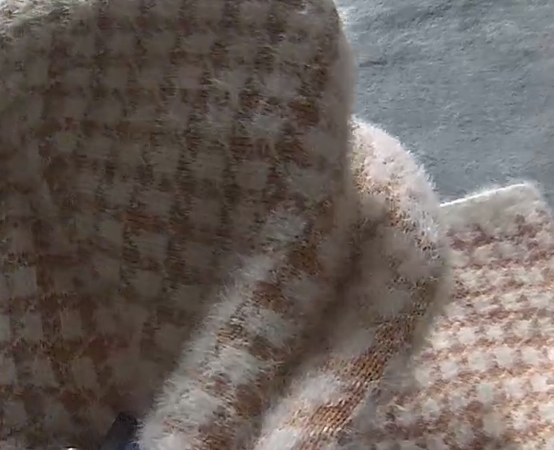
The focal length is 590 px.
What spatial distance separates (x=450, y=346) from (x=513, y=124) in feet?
0.718

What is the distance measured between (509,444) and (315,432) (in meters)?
0.106

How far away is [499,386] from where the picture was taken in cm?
18.4

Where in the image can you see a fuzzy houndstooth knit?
(151,188)

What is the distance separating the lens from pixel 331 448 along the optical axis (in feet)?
0.299

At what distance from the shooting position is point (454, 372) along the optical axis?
19.1 cm

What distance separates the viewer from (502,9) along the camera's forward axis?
1.551 feet

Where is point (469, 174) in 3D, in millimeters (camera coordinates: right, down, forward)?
(114, -31, 339)

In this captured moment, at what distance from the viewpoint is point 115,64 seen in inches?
4.69

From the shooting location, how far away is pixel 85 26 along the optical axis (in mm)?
120

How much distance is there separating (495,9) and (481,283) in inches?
13.52

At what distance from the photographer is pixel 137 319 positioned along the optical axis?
11.9 cm

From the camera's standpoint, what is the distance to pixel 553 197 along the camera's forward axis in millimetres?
314

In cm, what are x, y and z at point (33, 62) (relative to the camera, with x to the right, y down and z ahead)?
(-5.2, -3.7, 11.9)
